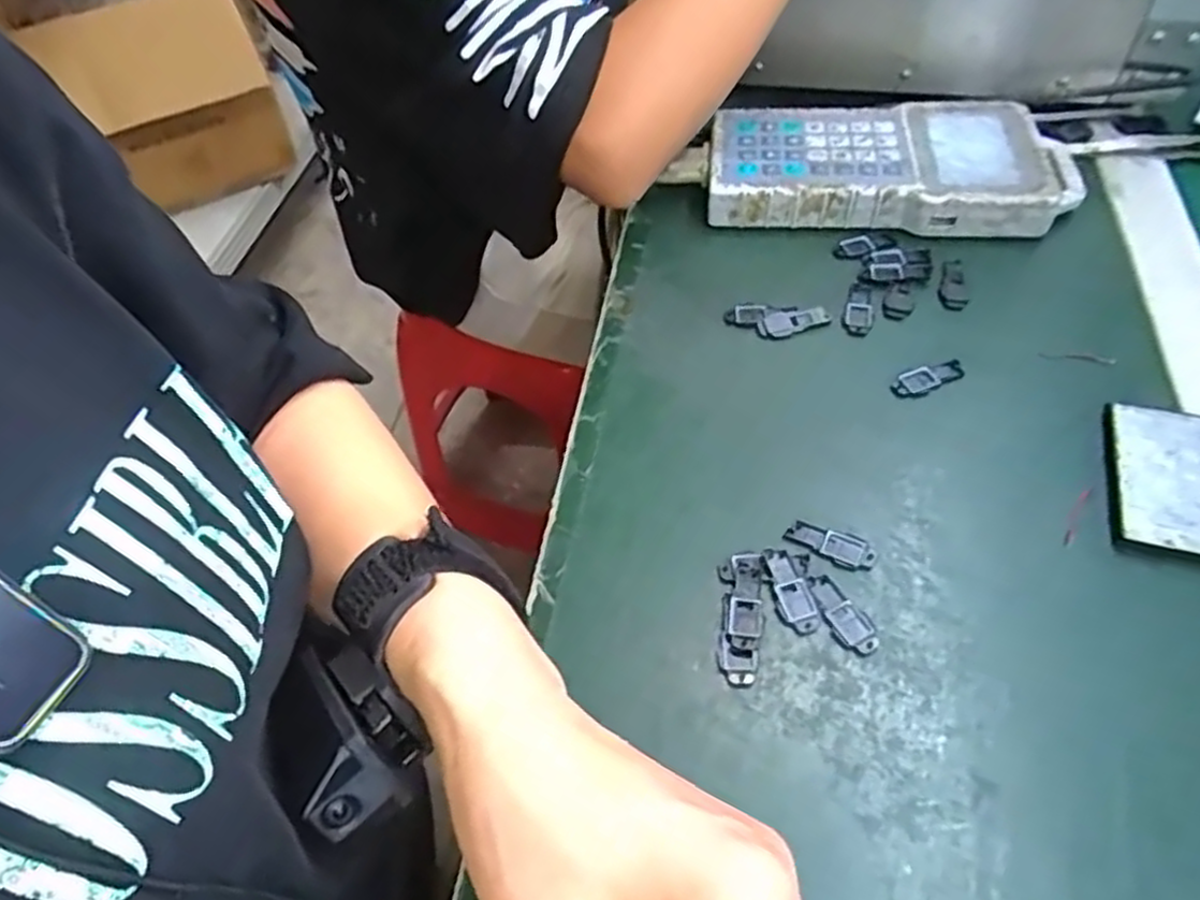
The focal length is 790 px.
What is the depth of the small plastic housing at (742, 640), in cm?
33.5
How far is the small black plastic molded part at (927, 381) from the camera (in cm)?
41.8
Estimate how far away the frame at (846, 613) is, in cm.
33.9
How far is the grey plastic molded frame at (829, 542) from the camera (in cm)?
35.9
